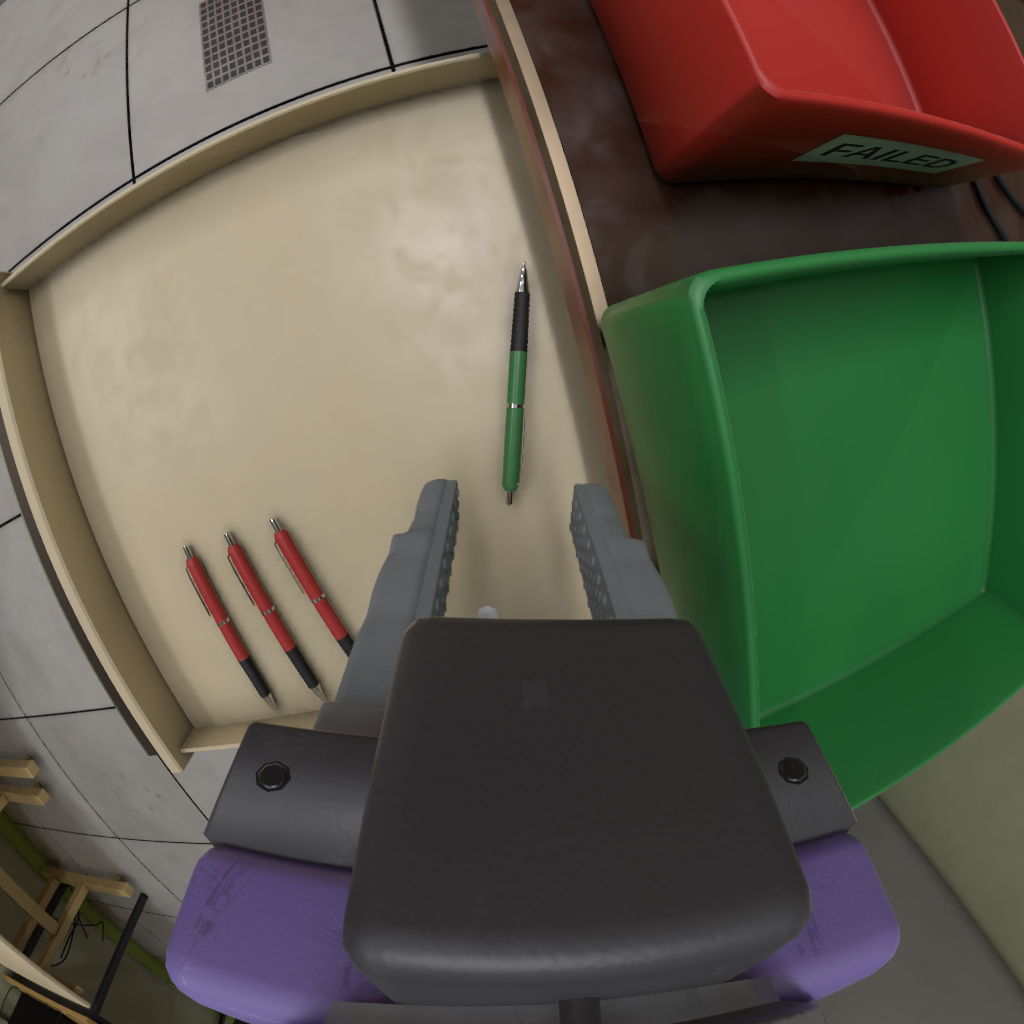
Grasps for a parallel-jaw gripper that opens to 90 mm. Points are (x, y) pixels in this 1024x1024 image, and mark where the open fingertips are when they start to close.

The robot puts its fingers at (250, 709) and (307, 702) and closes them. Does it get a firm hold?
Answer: No

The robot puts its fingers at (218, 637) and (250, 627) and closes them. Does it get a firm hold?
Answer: Yes

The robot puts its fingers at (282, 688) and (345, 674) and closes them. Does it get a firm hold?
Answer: No

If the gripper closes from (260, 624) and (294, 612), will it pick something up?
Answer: Yes

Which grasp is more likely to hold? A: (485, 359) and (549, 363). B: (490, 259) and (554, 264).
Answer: A

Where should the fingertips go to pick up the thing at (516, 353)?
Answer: [[488, 381], [542, 385]]

